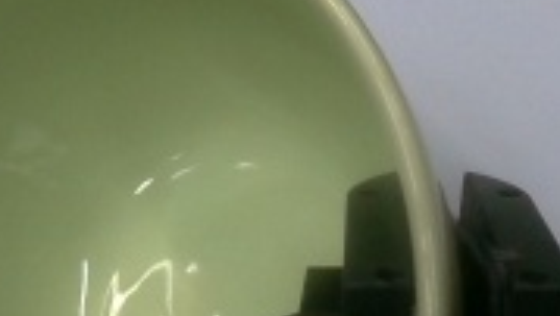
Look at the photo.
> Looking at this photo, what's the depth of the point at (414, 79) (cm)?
27.8 cm.
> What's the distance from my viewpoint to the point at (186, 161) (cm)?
18.2 cm.
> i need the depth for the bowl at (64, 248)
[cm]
18.5 cm.
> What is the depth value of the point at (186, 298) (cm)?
17.8 cm.
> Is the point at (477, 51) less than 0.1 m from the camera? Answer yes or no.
No.
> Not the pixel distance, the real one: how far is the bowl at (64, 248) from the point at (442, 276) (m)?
0.131 m.
